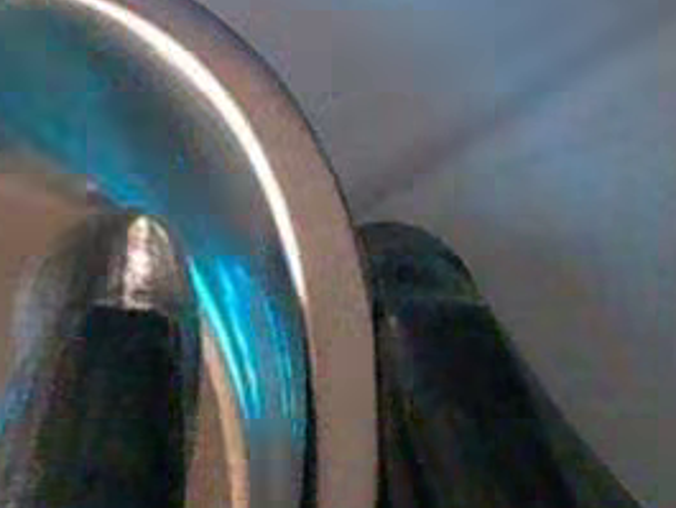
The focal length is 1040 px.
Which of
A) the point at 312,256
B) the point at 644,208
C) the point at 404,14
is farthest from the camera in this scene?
the point at 404,14

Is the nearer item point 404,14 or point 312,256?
point 312,256

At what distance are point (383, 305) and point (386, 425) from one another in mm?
11

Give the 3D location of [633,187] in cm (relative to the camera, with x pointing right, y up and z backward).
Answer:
(3.0, 0.7, -11.2)

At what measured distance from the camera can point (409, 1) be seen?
0.14m

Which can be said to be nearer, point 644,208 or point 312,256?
point 312,256

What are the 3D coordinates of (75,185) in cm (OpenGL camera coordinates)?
(-3.8, 1.0, -14.3)

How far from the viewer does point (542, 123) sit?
4.77 inches

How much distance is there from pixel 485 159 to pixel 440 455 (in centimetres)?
6.0

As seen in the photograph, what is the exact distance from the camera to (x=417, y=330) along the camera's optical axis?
0.07 metres

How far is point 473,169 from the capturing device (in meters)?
0.12

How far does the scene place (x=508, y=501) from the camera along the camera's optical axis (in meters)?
0.07

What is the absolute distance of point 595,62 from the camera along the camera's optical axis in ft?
0.40

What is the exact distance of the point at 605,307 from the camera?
104mm

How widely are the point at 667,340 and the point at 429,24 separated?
55 mm

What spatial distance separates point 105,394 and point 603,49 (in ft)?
0.26

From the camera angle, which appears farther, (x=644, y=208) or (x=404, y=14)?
(x=404, y=14)

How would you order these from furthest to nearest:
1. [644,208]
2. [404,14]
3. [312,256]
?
[404,14] > [644,208] > [312,256]

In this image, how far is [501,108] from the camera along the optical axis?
0.410 feet

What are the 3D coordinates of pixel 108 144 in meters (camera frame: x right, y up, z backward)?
(-0.031, 0.015, -0.134)

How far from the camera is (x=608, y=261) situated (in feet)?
0.35
